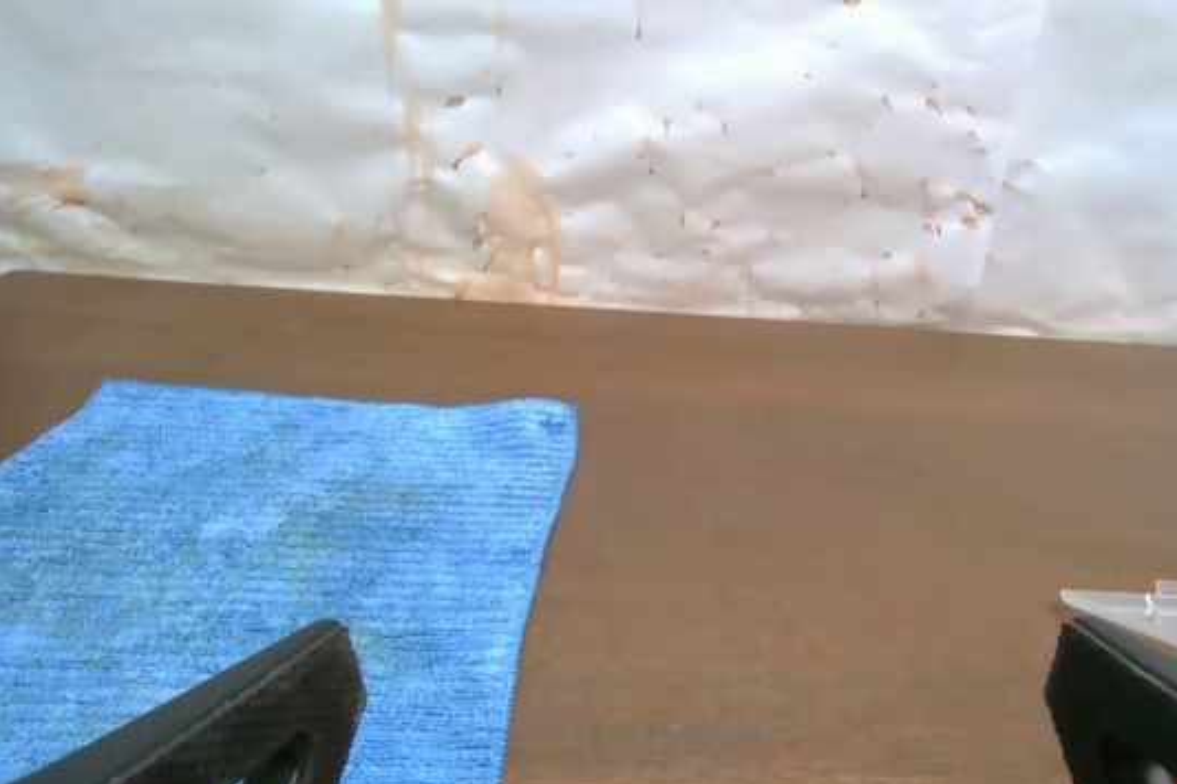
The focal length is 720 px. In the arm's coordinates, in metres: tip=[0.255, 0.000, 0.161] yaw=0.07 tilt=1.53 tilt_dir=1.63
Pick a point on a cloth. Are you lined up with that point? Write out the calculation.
Cloth: pixel (259, 551)
Spot straight below the gripper: below the image
Offset right in the image: about -0.200 m
Offset up in the image: about 0.179 m
Image right, in the arm's axes = (cos(yaw), sin(yaw)) = (cos(0.07), sin(0.07)) = (0.998, 0.070)
Image up, in the arm's axes = (-sin(yaw), cos(yaw)) = (-0.070, 0.998)
Move = offset right * image right + offset up * image up = -0.200 * (0.998, 0.070) + 0.179 * (-0.070, 0.998) = (-0.212, 0.165) m
Goal = tip + move = (0.255, 0.000) + (-0.212, 0.165) = (0.043, 0.165) m
Length of the move = sqrt((-0.212)^2 + 0.165^2) = 0.269 m
Lined up (within 0.02 m)? 0.269 >= 0.02, so no
